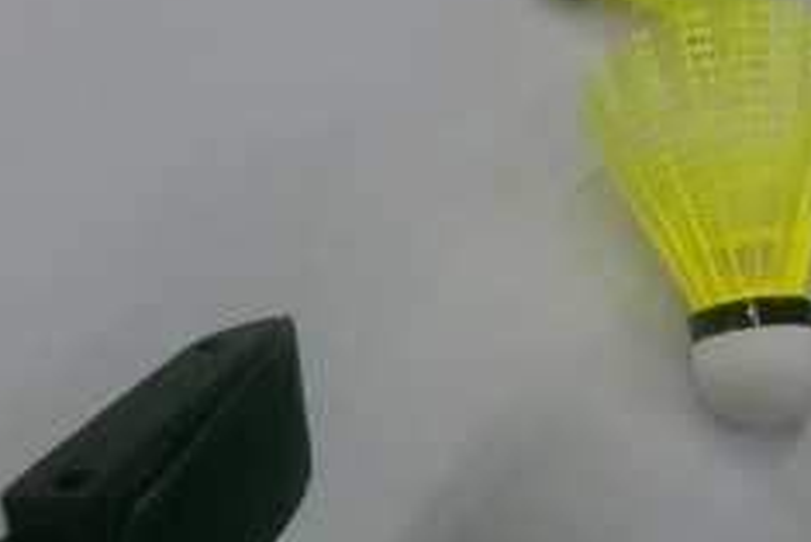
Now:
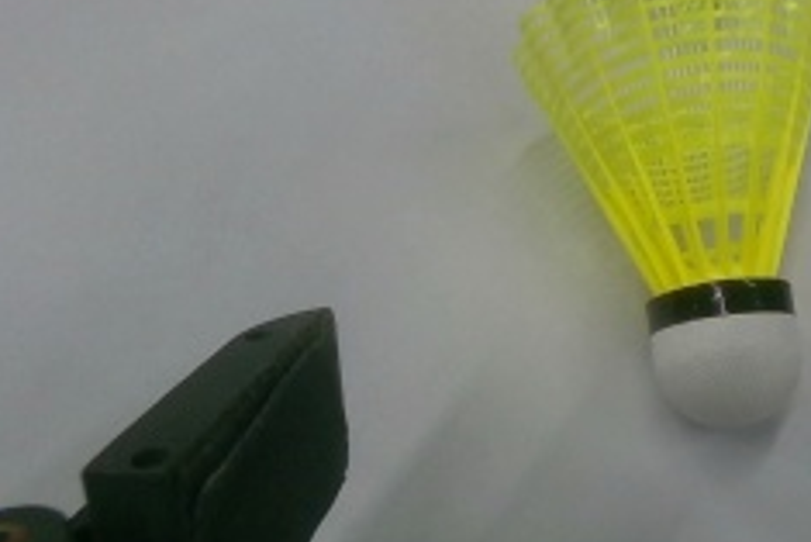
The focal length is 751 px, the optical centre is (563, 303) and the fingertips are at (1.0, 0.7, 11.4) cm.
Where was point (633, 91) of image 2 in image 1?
[681, 137]
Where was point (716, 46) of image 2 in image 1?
[752, 101]
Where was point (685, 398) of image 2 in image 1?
[721, 400]
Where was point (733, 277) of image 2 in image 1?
[764, 295]
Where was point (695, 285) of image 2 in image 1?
[731, 301]
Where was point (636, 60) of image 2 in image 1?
[684, 111]
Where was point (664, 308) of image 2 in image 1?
[704, 321]
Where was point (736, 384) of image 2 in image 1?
[767, 387]
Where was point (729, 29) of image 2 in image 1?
[763, 86]
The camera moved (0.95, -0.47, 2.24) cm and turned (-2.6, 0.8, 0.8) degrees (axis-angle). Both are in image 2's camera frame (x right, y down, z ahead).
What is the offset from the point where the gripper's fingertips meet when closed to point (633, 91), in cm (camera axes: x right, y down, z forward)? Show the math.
Match in image 1: (681, 137)
Lens distortion: small
Corrected for the turn = (681, 137) rotated by (2.6, -0.8, -0.8) degrees = (669, 100)
Parallax in x = 669 - 633 = 36 px
Pixels from centre = 669 - 563 = 106 px
Depth = (focal length * move right - pixels from centre * move ahead) / parallax = (751 * 0.95 - 106 * 2.24) / 36 = (713.45 - 237.44) / 36 = 476.01 / 36 = 13.2 cm
Right of the camera = (x - centre x) * depth / focal length = (633 - 563) * 13.2 / 751 = 1.2 cm
Down from the camera = (y - centre y) * depth / focal length = (91 - 303) * 13.2 / 751 = -3.7 cm
Offset = (right, down, depth) - fingertips = (1.2, -3.7, 13.2) - (1.0, 0.7, 11.4) = (0.2, -4.4, 1.8) cm
If I closed now, would that point be between the fingertips? no
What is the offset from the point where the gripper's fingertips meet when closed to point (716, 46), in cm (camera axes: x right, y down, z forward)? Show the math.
Match in image 1: (752, 101)
Lens distortion: small
Corrected for the turn = (752, 101) rotated by (2.6, -0.8, -0.8) degrees = (740, 62)
Parallax in x = 740 - 716 = 24 px
Pixels from centre = 740 - 563 = 177 px
Depth = (focal length * move right - pixels from centre * move ahead) / parallax = (751 * 0.95 - 177 * 2.24) / 24 = (713.45 - 396.48) / 24 = 316.97 / 24 = 13.2 cm
Right of the camera = (x - centre x) * depth / focal length = (716 - 563) * 13.2 / 751 = 2.7 cm
Down from the camera = (y - centre y) * depth / focal length = (46 - 303) * 13.2 / 751 = -4.5 cm
Offset = (right, down, depth) - fingertips = (2.7, -4.5, 13.2) - (1.0, 0.7, 11.4) = (1.7, -5.2, 1.8) cm
If I closed now, would that point be between the fingertips? no
